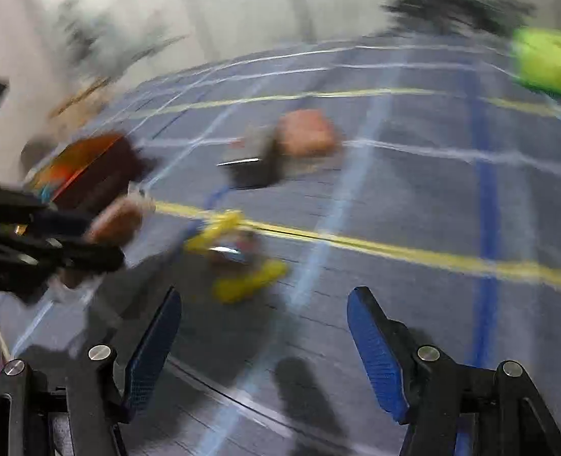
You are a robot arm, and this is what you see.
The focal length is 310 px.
(1) Distance, the spot at pixel (216, 198) to the spot at pixel (29, 59)? (in centimeters)
Solution: 350.4 cm.
(2) please estimate depth for the spot at pixel (147, 413)
(in centimeters)
Solution: 14.0 cm.
(3) Which is at less depth: the spot at pixel (385, 43) or the spot at pixel (216, 198)?
Solution: The spot at pixel (216, 198).
(4) Figure out whether the spot at pixel (29, 59) or the spot at pixel (200, 15) is nearer the camera.
Solution: The spot at pixel (200, 15).
